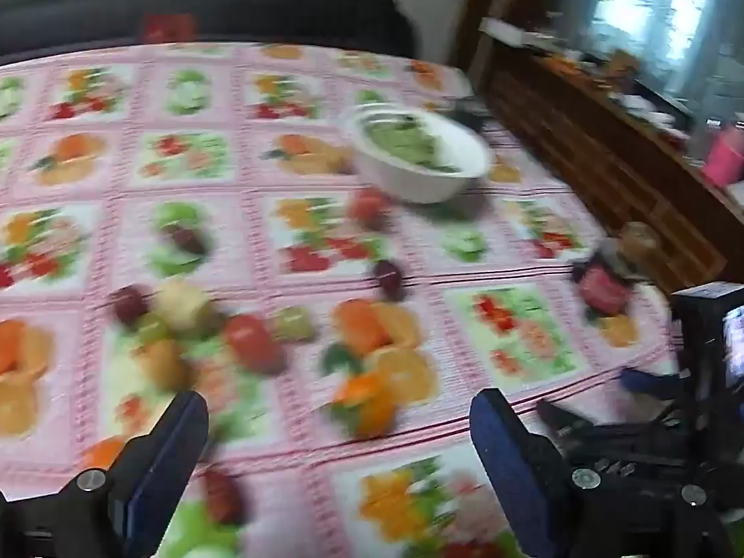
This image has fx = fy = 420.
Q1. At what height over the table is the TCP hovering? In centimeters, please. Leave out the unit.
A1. 8.9

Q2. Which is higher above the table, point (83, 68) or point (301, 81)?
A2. point (83, 68)

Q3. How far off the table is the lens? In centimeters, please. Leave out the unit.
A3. 20.6

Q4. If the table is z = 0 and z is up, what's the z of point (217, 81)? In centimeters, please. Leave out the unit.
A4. 2.6

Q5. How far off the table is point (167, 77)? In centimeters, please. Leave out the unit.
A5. 3.3

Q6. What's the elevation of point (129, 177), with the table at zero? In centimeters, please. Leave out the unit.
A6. 0.0

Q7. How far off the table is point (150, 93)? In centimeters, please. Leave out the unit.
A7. 2.3

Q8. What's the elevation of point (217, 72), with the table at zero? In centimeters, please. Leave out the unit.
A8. 3.2

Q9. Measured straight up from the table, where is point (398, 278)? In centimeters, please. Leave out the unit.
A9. 0.0

